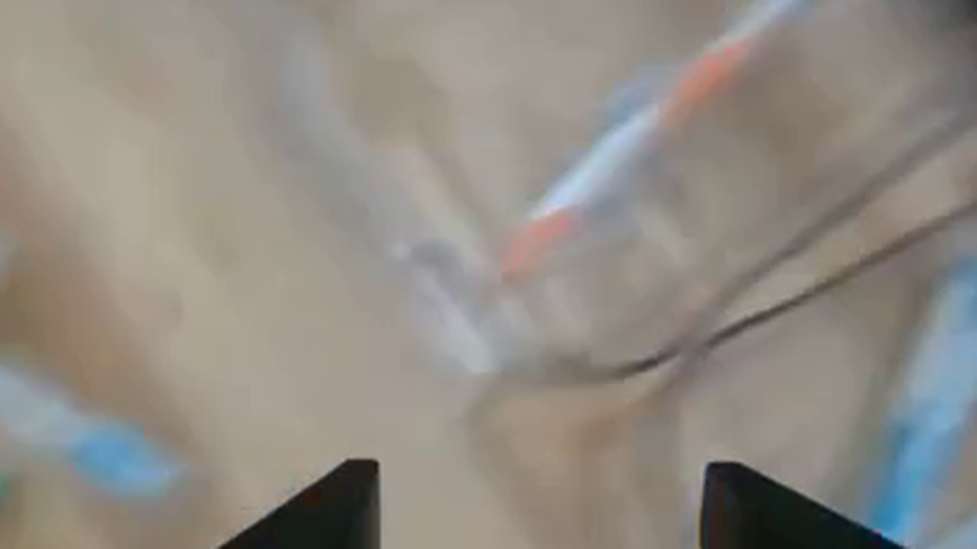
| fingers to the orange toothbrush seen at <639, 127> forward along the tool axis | 22.6 centimetres |
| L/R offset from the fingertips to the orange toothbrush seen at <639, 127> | right: 5.4 centimetres |
